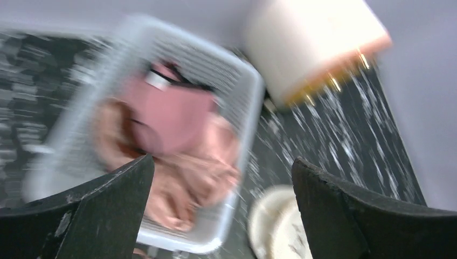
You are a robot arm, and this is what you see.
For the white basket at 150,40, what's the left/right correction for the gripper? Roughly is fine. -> left by 14 cm
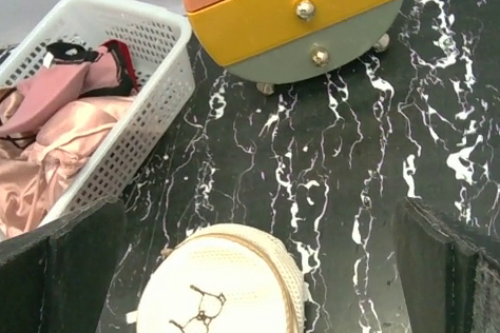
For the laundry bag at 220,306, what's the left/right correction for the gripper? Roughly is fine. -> left by 5 cm
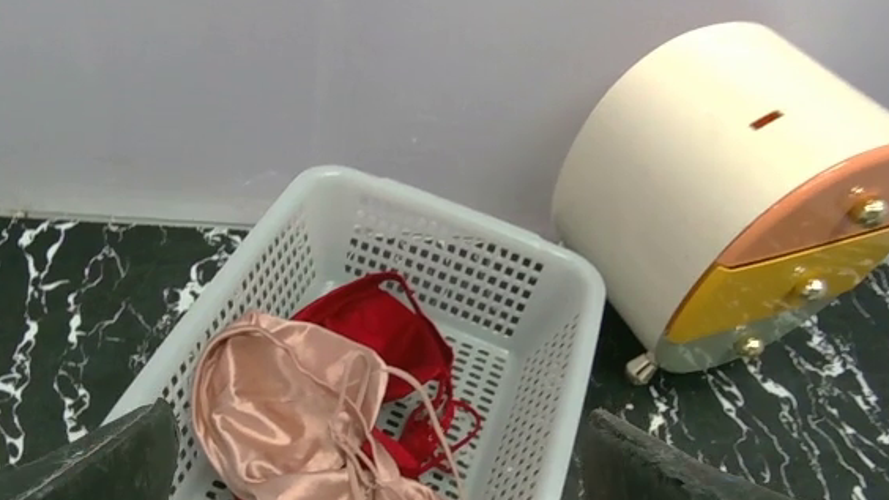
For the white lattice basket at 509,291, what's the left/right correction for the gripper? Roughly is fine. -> right by 11 cm
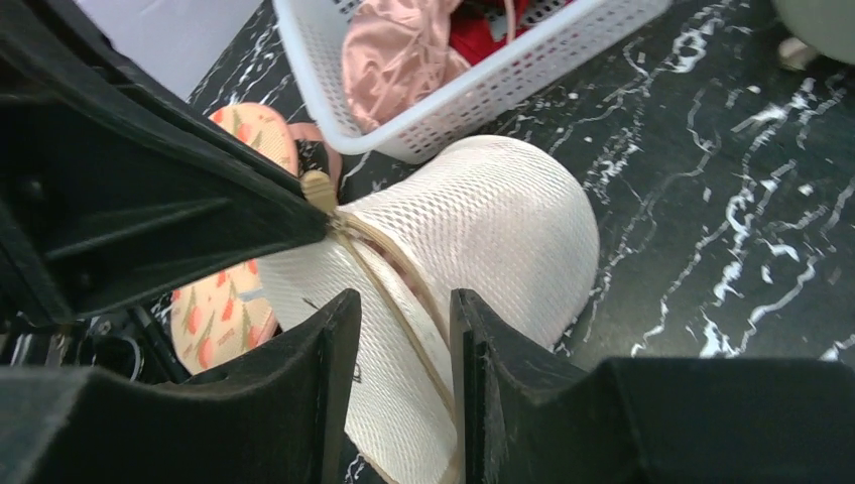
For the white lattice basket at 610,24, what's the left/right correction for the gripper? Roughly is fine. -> right by 16 cm
